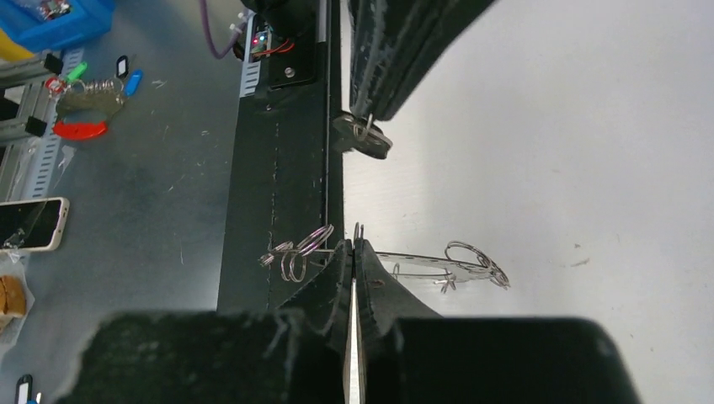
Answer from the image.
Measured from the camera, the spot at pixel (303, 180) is forty-five centimetres away.
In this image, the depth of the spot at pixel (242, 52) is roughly fifty-four centimetres.
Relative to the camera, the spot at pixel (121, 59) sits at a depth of sixty-one centimetres.
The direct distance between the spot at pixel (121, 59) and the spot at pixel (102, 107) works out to nine centimetres.
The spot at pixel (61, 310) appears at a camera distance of forty-nine centimetres.
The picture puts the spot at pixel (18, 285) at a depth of fifty-one centimetres.
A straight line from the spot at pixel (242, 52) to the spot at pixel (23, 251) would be forty-three centimetres long.
